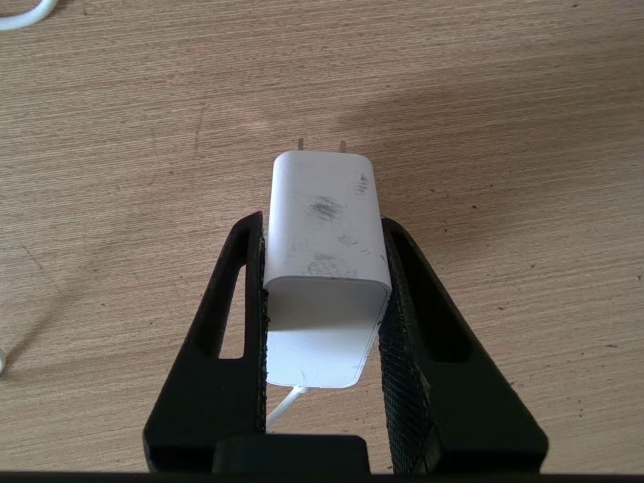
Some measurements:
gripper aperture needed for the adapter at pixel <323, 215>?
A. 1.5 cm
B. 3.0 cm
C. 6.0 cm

B.

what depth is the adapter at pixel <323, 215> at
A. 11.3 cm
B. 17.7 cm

A.

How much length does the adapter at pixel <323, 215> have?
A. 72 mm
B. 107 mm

A.

